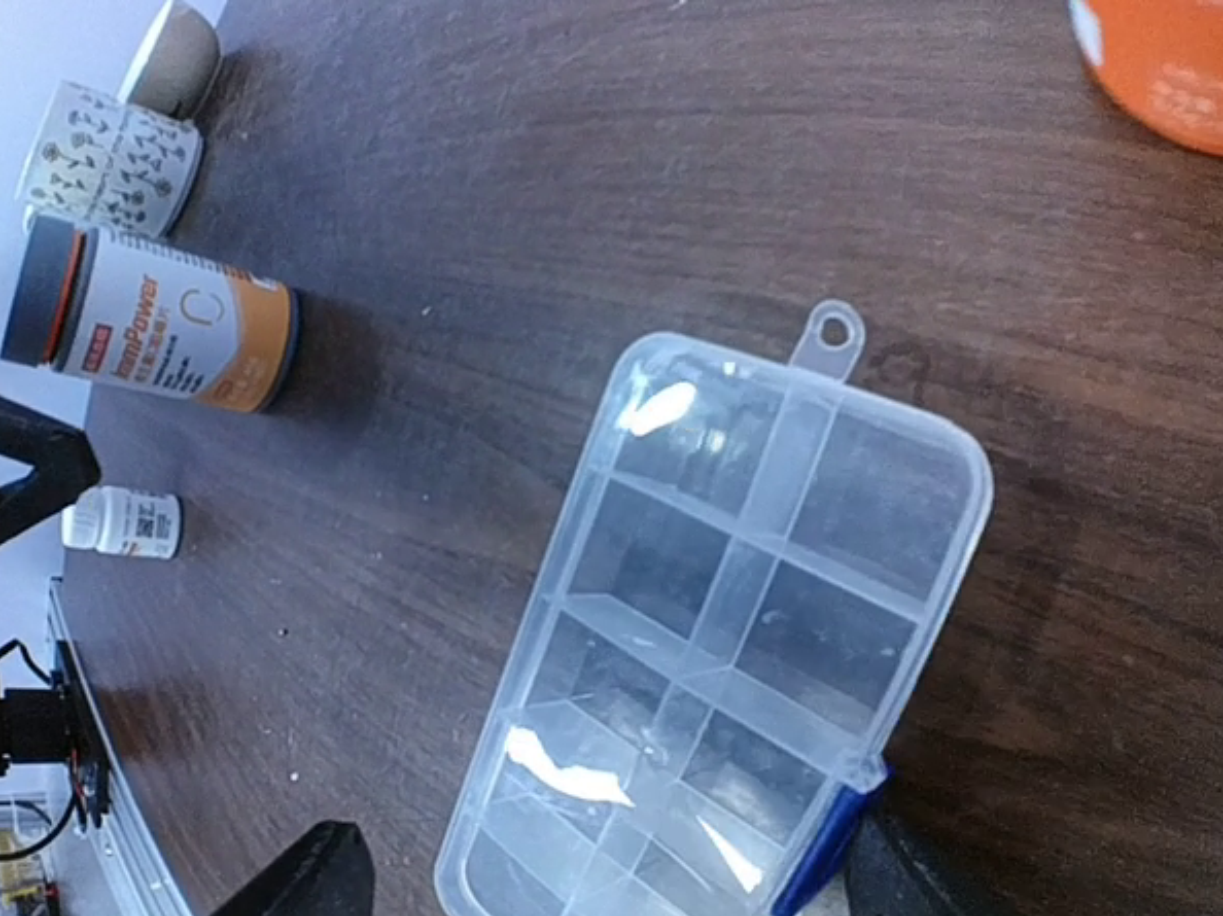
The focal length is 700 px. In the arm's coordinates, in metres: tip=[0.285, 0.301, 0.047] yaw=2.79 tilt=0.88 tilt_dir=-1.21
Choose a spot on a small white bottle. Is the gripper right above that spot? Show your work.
Small white bottle: pixel (114, 519)
Going straight down, the gripper lands at: (702, 823)
Offset right in the image ≈ -0.282 m
Offset up in the image ≈ 0.082 m
Image right, in the arm's axes = (cos(yaw), sin(yaw)) = (cos(2.79), sin(2.79)) = (-0.939, 0.344)
Image up, in the arm's axes = (-sin(yaw), cos(yaw)) = (-0.344, -0.939)
Move = offset right × image right + offset up × image up = -0.282 × (-0.939, 0.344) + 0.082 × (-0.344, -0.939) = (0.237, -0.174) m
New position = tip + move = (0.285, 0.301) + (0.237, -0.174) = (0.522, 0.127) m
Length of the move = √(0.237² + (-0.174)²) = 0.294 m
Lined up (within 0.02 m)? 0.294 ≥ 0.02, so no
